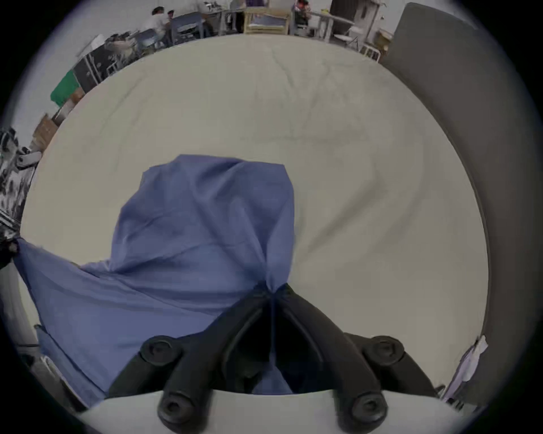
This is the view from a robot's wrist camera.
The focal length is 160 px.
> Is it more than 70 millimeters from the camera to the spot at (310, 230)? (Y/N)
Y.
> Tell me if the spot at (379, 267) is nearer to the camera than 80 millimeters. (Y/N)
N.
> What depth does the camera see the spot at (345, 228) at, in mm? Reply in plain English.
The spot at (345, 228) sits about 147 millimeters away.
